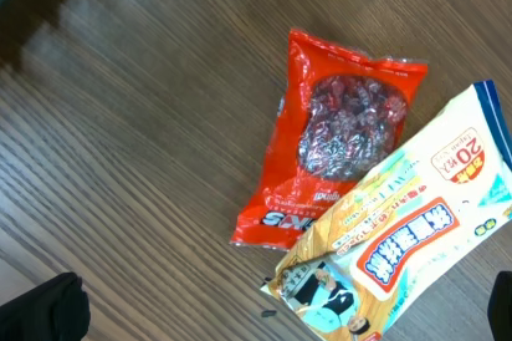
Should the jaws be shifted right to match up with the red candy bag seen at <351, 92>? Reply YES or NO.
YES.
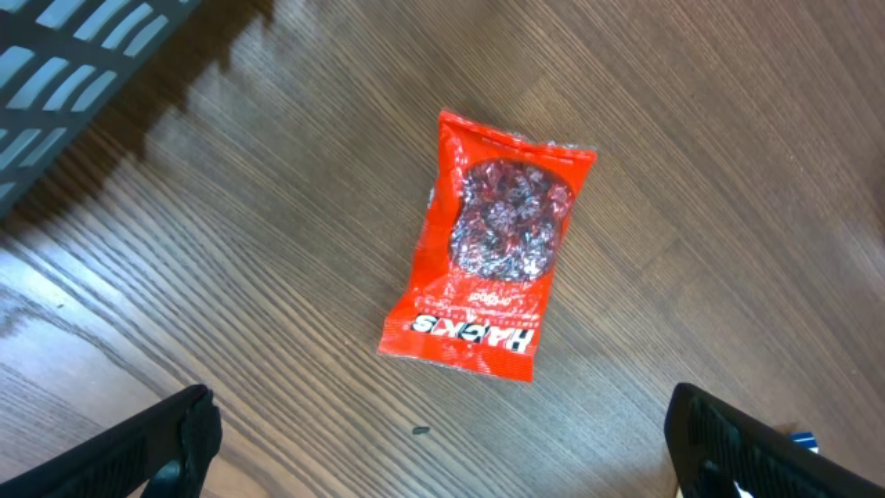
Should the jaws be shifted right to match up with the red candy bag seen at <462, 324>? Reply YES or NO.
YES.
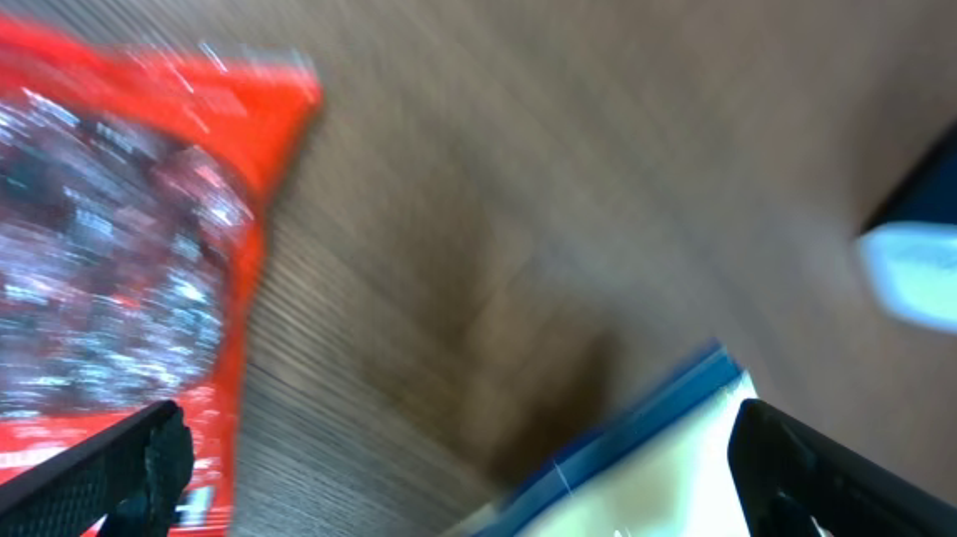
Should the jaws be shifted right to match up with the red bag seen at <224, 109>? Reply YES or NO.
NO.
